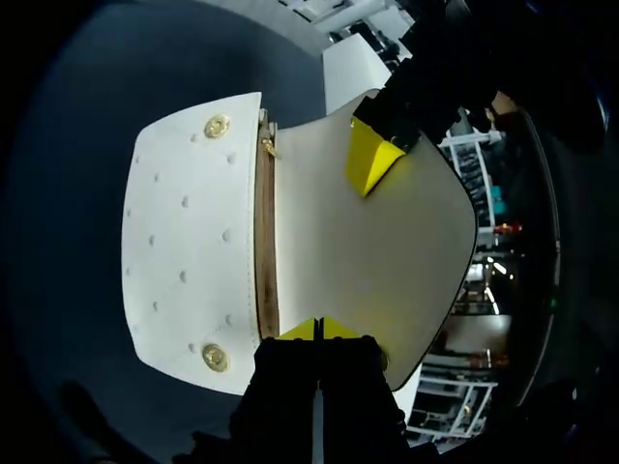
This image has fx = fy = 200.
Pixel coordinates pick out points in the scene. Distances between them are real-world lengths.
what is distance between the spot at pixel (355, 183) and the spot at pixel (493, 234)
No need to be exact.

248 centimeters

When you look at this picture and think about how far things are from the camera, which would you say is nearer, the spot at pixel (255, 82) or the spot at pixel (394, 319)?

the spot at pixel (394, 319)

Next: depth of the spot at pixel (492, 270) minus depth of the spot at pixel (355, 183). No need to be exact.

222 centimeters

Is the spot at pixel (250, 152) farther from the camera than the spot at pixel (493, 234), or is it the other way around?

the spot at pixel (493, 234)

